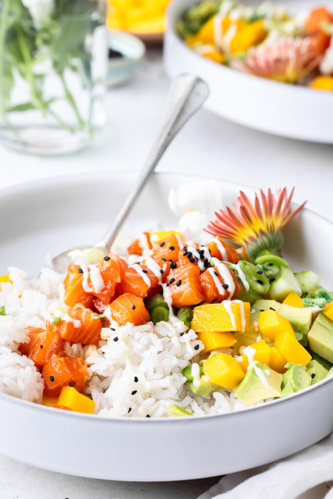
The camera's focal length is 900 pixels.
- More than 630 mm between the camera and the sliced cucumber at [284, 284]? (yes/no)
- No
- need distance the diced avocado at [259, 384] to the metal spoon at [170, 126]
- 217 mm
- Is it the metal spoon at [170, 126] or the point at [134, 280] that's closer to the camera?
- The point at [134, 280]
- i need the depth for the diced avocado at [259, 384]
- 415 mm
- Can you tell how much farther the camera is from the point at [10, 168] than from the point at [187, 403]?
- 217 mm
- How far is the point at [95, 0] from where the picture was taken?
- 610 mm
